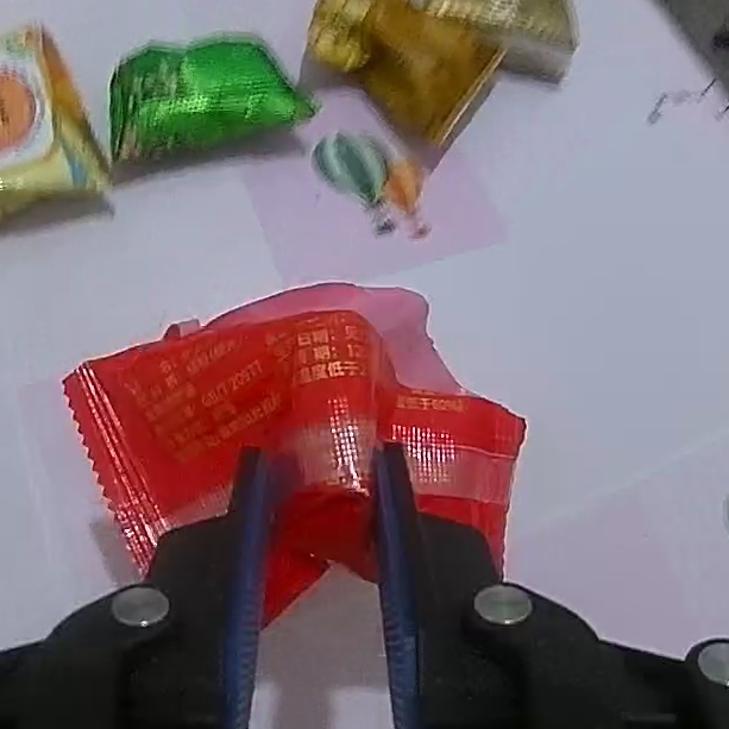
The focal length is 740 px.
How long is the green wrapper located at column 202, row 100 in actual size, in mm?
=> 71 mm.
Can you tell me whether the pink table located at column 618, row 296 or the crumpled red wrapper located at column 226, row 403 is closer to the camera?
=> The crumpled red wrapper.
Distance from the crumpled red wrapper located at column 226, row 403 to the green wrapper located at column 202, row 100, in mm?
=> 161 mm.
